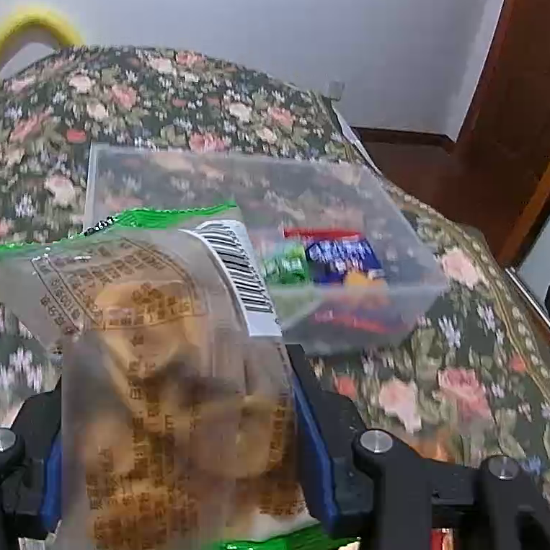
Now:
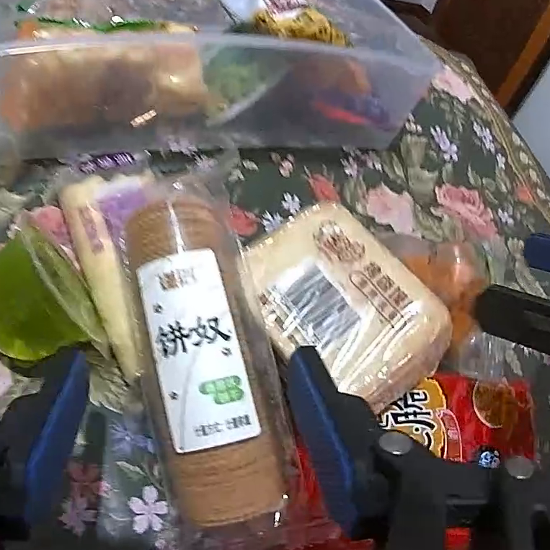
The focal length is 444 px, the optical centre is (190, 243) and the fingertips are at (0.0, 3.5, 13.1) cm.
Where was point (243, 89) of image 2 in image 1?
[288, 311]
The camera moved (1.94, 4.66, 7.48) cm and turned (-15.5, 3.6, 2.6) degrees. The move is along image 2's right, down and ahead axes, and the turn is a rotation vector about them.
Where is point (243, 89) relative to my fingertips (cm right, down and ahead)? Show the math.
Match in image 1: (288, 311)
Lens distortion: too large to triangulate
Depth by eye: about 20.8 cm
Right of the camera: about 2.6 cm
Down from the camera: about -7.5 cm
From the fingertips = (right, down, depth) - fingertips = (2.6, -7.5, 20.8) - (0.0, 3.5, 13.1) = (2.6, -11.0, 7.7) cm
Between the fingers? no
